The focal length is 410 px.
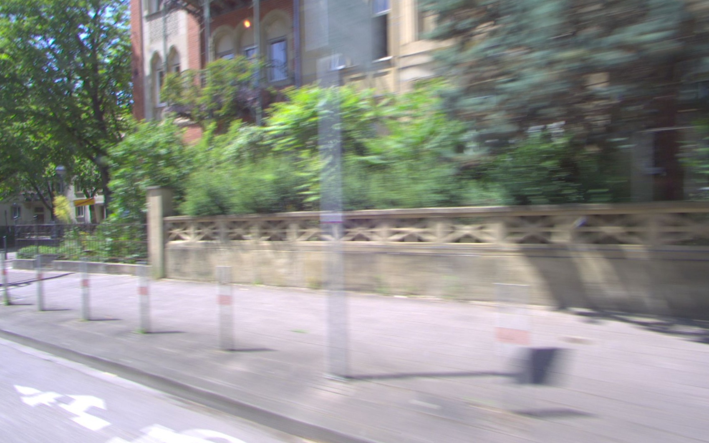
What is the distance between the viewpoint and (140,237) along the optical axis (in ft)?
35.5

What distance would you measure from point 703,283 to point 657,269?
1.53ft

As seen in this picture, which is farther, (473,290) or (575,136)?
(575,136)

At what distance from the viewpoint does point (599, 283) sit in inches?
215

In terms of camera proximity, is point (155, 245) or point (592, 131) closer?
point (592, 131)

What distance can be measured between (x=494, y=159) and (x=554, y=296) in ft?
9.81

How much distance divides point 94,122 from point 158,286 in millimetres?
15548

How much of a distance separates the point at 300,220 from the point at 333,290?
4.68 feet

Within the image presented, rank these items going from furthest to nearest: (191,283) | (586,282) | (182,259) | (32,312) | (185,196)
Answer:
1. (185,196)
2. (182,259)
3. (191,283)
4. (32,312)
5. (586,282)

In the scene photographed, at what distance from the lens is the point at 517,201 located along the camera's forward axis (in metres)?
5.89

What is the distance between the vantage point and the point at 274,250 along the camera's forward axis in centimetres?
796

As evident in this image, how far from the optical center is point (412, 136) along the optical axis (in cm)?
915

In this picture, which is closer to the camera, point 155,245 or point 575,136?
point 575,136

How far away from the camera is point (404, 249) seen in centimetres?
669

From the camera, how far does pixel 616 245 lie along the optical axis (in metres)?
5.35

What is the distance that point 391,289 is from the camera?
6819mm

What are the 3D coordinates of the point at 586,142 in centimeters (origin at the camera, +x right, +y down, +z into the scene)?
(488, -160, 861)

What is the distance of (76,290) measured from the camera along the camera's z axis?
8482 mm

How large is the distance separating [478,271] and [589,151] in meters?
4.79

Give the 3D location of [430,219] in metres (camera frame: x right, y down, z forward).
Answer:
(1.20, -0.03, 6.53)

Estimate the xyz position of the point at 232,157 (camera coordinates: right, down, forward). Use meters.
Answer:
(-3.78, -1.89, 12.64)

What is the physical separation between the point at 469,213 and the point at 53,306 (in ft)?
23.5

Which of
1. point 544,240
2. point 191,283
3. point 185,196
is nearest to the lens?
point 544,240
